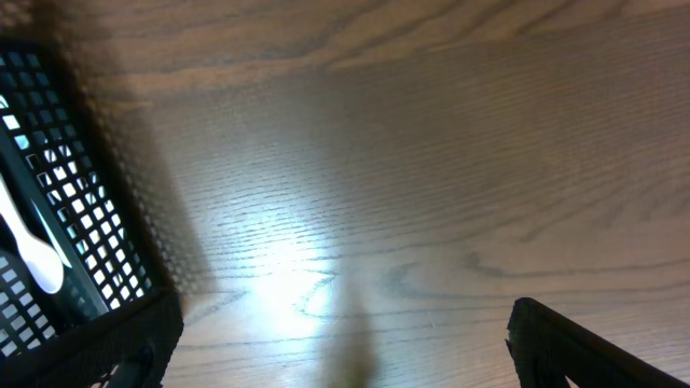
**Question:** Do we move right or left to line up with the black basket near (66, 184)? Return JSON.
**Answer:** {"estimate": "left"}

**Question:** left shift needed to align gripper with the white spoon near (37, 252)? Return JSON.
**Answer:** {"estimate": true}

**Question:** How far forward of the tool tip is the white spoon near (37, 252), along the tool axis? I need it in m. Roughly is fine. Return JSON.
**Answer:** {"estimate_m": 0.17}

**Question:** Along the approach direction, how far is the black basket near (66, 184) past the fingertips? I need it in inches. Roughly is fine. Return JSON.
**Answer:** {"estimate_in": 5}

